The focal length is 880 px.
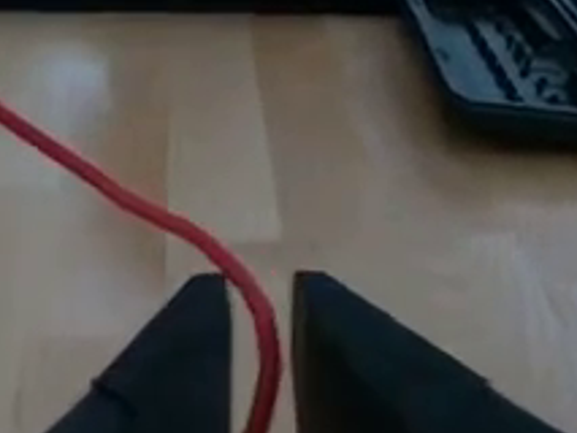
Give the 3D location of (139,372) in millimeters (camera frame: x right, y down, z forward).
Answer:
(-13, 14, 77)

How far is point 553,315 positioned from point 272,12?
0.904ft

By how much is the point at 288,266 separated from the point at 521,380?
0.278ft

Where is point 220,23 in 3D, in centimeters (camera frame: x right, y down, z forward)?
(-4.0, -11.1, 49.6)

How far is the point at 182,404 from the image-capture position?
7.1 cm

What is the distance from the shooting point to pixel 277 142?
1.268 feet

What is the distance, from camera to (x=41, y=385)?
0.838ft

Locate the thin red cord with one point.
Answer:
[12,120]

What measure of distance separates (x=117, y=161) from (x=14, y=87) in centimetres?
8.9

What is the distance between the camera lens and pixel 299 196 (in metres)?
0.352

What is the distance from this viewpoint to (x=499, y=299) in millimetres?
309

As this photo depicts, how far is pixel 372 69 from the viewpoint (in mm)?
459

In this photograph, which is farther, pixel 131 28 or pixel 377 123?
pixel 131 28

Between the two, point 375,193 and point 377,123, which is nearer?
point 375,193

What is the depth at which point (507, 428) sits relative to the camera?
70mm

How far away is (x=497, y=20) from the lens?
49.1 cm

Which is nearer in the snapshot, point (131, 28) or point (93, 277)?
point (93, 277)

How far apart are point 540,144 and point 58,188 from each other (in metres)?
0.210
